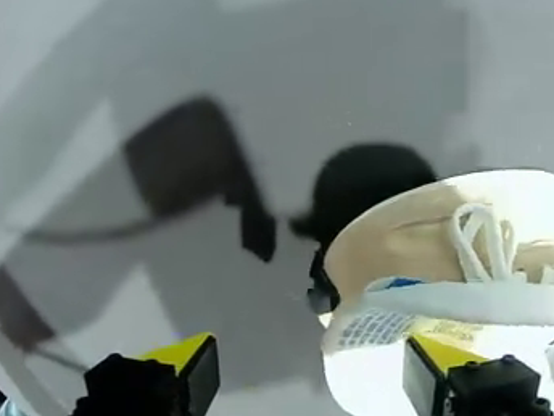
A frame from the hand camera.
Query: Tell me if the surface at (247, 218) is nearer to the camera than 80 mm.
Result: no
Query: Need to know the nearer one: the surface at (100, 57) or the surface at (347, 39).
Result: the surface at (347, 39)
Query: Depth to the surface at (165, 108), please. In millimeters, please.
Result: approx. 208 mm
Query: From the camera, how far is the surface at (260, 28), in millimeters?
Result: approx. 185 mm
